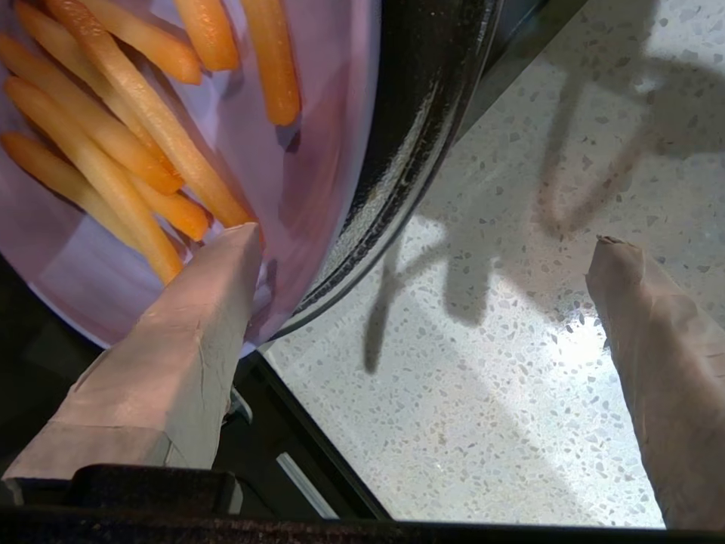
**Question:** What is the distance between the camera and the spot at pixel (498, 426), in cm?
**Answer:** 20.3 cm.

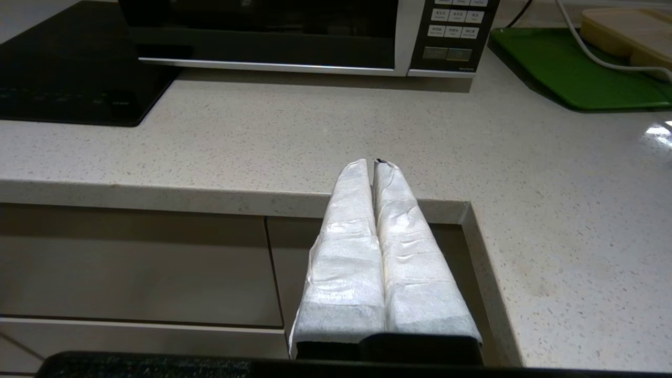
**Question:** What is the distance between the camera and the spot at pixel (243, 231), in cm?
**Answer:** 40.6 cm.

